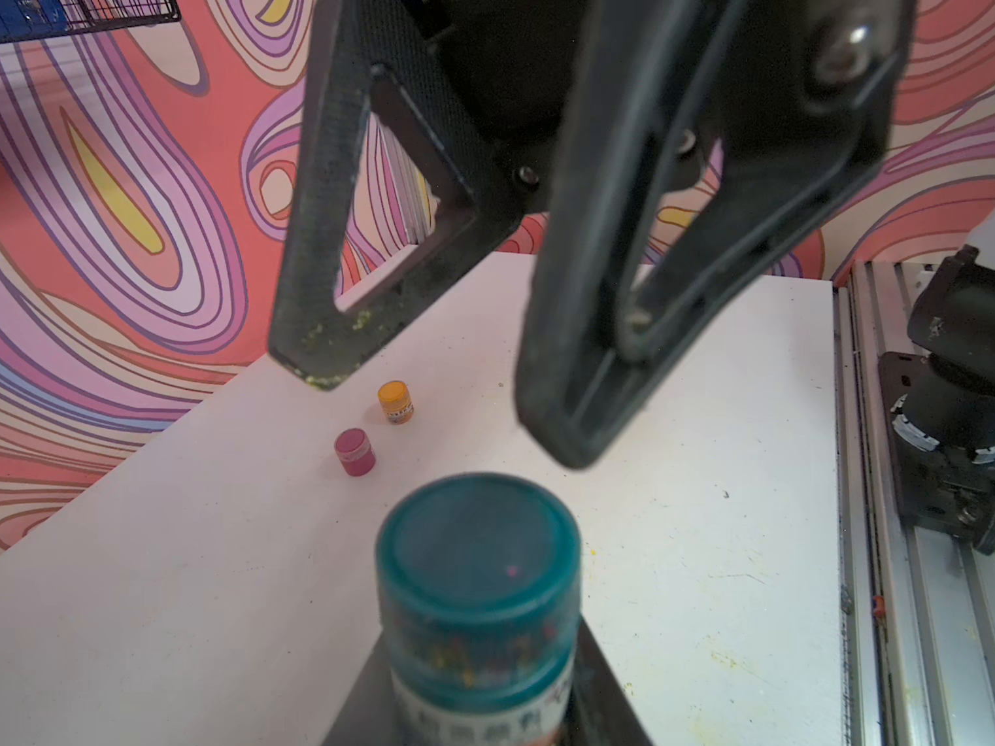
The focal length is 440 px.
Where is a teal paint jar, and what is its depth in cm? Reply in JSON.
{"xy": [480, 686], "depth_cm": 6.1}
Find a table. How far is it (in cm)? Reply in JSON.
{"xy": [119, 611], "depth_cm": 37.8}
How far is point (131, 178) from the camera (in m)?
0.508
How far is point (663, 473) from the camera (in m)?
0.391
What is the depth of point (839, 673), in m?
0.267
